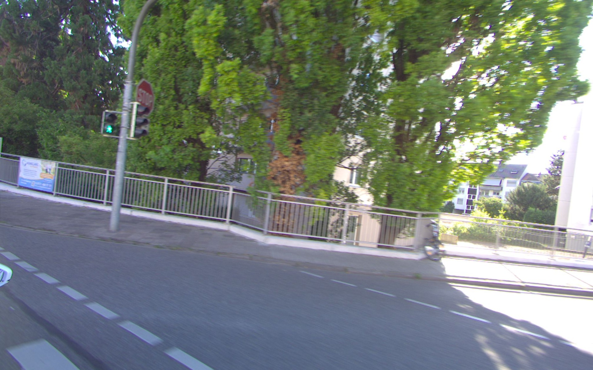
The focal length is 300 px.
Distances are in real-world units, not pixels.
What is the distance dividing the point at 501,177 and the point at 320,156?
270 ft

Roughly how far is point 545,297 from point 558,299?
23 centimetres

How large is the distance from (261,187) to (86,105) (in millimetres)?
19278

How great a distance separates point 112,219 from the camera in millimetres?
7507

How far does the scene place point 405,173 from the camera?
341 inches

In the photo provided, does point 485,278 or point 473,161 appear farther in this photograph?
point 473,161

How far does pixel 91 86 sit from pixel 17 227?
19989 mm

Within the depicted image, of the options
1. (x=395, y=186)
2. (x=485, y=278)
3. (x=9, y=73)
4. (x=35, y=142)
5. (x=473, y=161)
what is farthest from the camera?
(x=9, y=73)

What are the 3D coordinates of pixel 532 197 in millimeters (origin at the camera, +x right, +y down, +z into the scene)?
(37134, 661, 48275)

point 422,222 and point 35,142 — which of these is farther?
point 35,142

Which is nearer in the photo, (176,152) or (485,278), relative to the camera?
(485,278)

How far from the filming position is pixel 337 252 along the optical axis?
8251mm

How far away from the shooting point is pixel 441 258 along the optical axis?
8.82 m

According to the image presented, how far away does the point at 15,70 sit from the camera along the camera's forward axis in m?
21.2

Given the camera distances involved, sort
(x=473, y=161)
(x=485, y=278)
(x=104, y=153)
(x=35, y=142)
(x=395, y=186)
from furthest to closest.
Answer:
(x=35, y=142)
(x=104, y=153)
(x=473, y=161)
(x=395, y=186)
(x=485, y=278)

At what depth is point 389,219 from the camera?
8765 millimetres

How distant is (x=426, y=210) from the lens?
9708 millimetres

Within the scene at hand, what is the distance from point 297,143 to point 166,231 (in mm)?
4545

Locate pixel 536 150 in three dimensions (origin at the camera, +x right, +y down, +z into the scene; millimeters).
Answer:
(6983, -1191, 8913)

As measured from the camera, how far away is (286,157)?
8.68 m

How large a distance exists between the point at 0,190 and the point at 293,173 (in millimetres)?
11312

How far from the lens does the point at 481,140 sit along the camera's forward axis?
11.2m

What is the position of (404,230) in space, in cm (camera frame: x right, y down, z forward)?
(361, 120, 1031)
